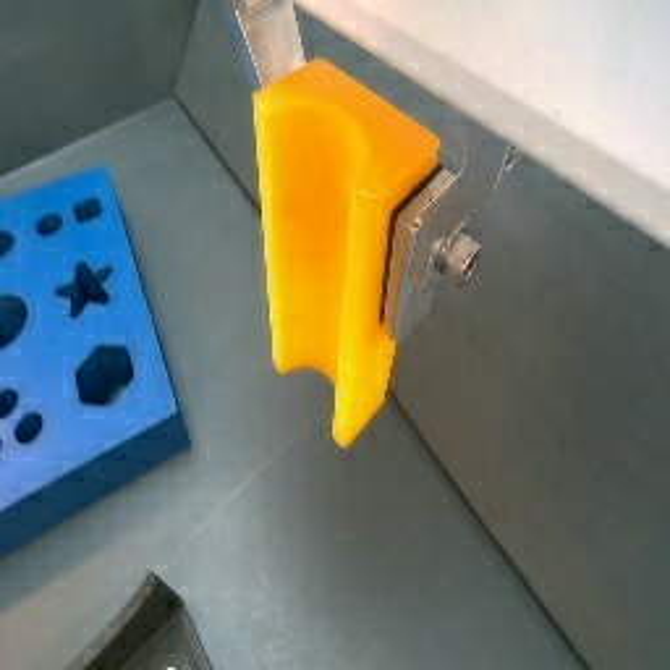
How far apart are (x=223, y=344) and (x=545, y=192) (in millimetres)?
285

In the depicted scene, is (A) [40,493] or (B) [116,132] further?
(B) [116,132]

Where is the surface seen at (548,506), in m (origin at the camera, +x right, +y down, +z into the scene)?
(0.162, 0.094, 0.296)

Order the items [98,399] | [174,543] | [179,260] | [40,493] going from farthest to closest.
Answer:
[179,260]
[98,399]
[174,543]
[40,493]

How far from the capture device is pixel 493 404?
0.318 meters

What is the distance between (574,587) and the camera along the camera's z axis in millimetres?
288

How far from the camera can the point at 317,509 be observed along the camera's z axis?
1.070 feet

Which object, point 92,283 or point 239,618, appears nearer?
point 239,618

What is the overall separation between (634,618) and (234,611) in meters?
0.272

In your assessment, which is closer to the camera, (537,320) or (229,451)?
(537,320)

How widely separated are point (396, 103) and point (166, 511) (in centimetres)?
32.3

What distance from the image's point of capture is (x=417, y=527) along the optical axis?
0.325 meters

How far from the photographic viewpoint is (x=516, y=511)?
1.011 ft

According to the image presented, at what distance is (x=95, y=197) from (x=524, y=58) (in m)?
0.411

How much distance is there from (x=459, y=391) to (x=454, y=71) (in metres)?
0.279

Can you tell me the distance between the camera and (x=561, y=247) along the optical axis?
0.292m

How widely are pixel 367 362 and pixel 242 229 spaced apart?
0.339 m

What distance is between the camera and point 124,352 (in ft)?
1.061

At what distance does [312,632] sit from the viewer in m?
0.289

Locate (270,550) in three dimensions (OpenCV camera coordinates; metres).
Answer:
(-0.043, 0.124, 0.310)

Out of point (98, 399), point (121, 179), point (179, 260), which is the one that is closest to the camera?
point (98, 399)

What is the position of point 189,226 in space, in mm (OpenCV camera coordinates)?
(-150, -89, 443)

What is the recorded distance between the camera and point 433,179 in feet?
0.336
